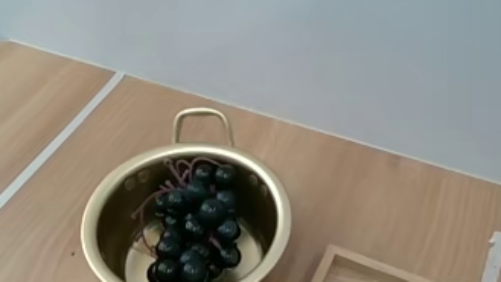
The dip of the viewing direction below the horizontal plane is 44°.
